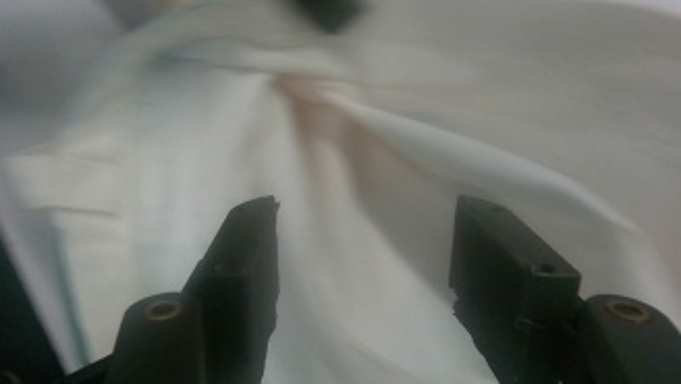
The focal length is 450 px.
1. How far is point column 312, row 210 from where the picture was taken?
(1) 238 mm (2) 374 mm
1
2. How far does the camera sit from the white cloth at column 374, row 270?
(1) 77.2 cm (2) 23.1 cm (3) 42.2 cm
2
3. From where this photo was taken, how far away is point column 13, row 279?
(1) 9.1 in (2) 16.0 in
1
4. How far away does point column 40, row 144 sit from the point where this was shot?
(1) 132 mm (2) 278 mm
2
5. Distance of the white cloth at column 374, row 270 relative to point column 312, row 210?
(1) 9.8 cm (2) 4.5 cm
2
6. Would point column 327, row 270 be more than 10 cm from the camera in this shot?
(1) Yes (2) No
1
